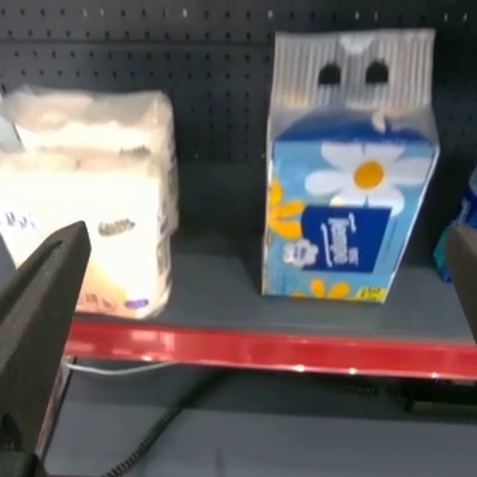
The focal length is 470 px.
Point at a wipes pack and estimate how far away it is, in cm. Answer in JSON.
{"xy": [353, 148], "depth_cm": 37.2}
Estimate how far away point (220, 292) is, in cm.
51.6
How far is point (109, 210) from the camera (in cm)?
40.3
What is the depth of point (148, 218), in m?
0.416
